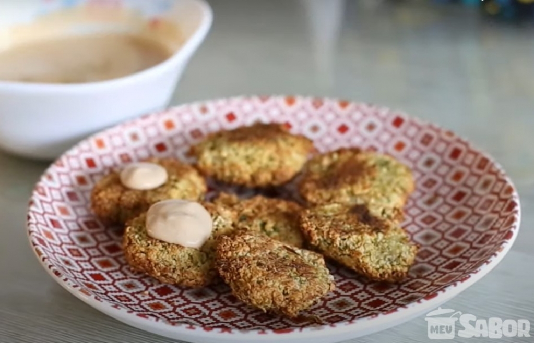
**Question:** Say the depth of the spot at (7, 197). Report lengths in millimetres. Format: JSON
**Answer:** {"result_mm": 522}

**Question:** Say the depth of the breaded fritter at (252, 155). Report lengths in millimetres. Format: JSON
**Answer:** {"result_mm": 501}

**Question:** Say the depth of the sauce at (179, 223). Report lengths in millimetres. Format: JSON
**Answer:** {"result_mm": 433}

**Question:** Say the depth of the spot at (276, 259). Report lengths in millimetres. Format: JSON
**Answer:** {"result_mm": 420}

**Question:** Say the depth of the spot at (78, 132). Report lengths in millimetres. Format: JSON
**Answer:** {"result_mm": 524}

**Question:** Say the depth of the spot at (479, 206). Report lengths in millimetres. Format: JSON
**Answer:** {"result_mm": 476}

